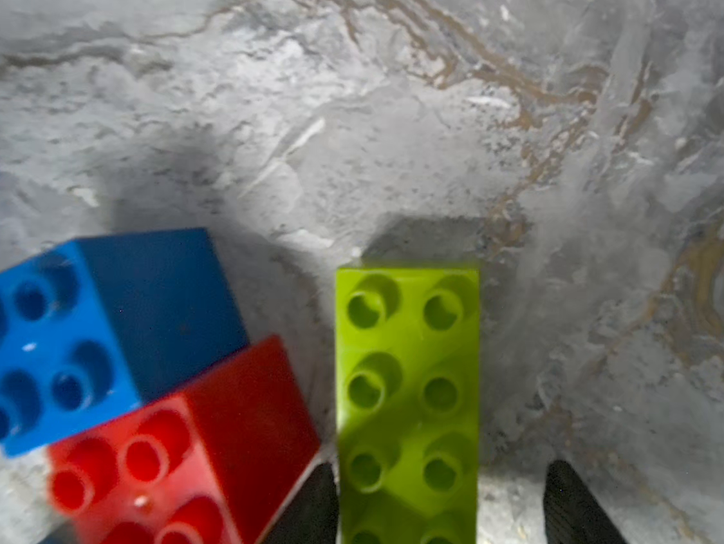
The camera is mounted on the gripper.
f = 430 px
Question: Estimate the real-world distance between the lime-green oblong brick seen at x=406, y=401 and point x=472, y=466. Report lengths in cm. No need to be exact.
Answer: roughly 2 cm

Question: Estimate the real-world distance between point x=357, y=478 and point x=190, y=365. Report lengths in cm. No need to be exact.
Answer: roughly 4 cm

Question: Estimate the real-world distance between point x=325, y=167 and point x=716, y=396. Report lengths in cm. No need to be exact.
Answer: roughly 11 cm

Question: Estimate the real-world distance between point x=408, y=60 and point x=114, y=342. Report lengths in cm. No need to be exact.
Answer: roughly 8 cm

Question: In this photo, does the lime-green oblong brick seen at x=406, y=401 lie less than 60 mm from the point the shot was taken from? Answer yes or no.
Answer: No

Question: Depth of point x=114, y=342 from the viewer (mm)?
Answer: 91 mm or so.

